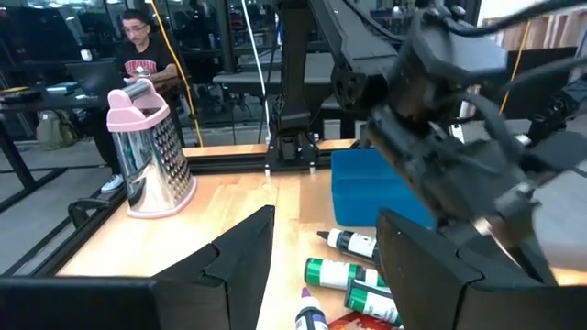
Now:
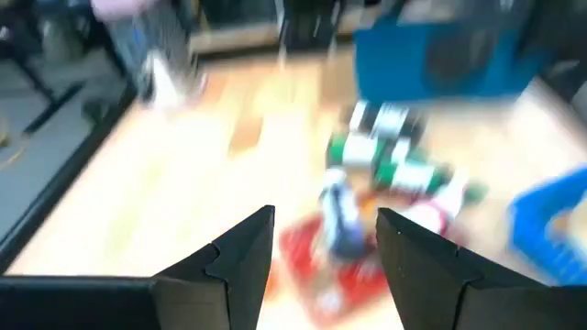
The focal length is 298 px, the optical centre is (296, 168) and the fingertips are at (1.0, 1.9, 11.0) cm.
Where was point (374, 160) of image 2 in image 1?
[348, 285]
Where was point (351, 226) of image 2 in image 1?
out of view
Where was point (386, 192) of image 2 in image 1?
[359, 316]
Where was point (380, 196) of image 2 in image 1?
[353, 320]
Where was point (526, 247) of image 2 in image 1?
out of view
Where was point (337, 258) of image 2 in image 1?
out of view
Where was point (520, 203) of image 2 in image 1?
out of view
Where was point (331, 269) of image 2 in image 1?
out of view
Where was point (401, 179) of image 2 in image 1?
[372, 305]
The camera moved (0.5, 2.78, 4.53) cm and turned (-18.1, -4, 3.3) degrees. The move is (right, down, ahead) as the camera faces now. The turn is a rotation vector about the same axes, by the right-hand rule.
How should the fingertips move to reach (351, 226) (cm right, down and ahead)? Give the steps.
Match in image 1: out of view, so can't triangulate
Estimated depth ≈ 27.7 cm
Right of the camera = (x − centre x) × depth ÷ focal length = (351 − 296) × 27.7 ÷ 298 = 5.1 cm
Down from the camera = (y − centre y) × depth ÷ focal length = (226 − 168) × 27.7 ÷ 298 = 5.4 cm
From the fingertips = (right, down, depth) − fingertips = (5.1, 5.4, 27.7) − (1.0, 1.9, 11.0) = (4.1, 3.5, 16.7) cm
Between the fingers? no
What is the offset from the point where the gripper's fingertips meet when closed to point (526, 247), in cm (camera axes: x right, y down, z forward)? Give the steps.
Match in image 1: out of view, so can't triangulate
Estimated depth ≈ 27.2 cm
Right of the camera ≈ 21.4 cm
Down from the camera ≈ 7.3 cm
From the fingertips = (right, down, depth) − fingertips = (21.4, 7.3, 27.2) − (1.0, 1.9, 11.0) = (20.4, 5.4, 16.2) cm
Between the fingers? no
